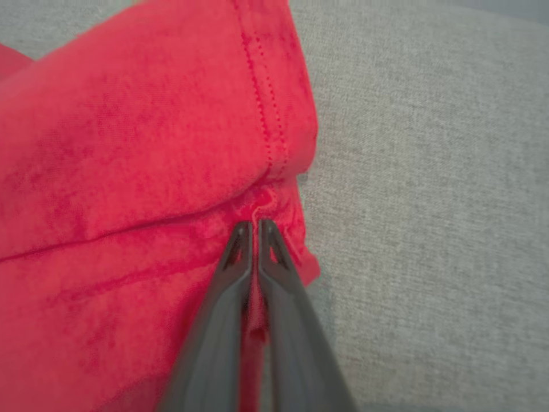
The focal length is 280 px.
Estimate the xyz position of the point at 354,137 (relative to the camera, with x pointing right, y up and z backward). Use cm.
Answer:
(3.5, 3.0, -12.8)

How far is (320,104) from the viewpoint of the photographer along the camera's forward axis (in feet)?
0.437

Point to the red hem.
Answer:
[273, 115]

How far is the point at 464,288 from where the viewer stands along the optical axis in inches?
4.37

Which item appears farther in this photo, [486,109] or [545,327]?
[486,109]

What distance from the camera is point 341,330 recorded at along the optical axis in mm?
102

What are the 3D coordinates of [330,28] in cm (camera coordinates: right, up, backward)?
(3.0, 9.7, -15.6)

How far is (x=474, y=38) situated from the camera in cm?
16.3

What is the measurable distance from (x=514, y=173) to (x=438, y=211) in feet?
0.140

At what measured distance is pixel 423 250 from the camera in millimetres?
114

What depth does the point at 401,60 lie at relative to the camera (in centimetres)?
14.9

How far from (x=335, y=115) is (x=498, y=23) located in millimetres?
133

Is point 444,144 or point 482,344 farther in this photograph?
point 444,144

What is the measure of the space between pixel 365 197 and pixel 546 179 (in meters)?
0.083

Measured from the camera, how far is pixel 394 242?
0.373ft

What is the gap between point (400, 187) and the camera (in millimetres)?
122

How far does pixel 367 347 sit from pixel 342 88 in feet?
0.366

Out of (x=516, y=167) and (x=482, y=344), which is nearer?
(x=482, y=344)
